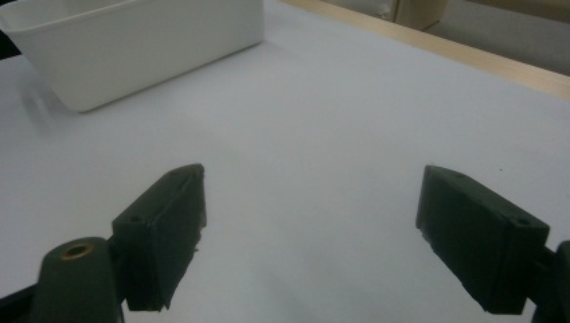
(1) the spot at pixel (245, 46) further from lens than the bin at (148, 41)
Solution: yes
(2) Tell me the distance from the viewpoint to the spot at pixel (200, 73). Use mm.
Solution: 366 millimetres
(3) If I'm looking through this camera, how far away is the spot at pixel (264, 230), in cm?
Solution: 21.0 centimetres
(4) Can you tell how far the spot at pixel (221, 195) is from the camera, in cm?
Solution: 23.4 centimetres
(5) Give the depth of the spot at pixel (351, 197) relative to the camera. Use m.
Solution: 0.225 metres
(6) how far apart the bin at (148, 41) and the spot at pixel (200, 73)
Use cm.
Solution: 7.0 centimetres
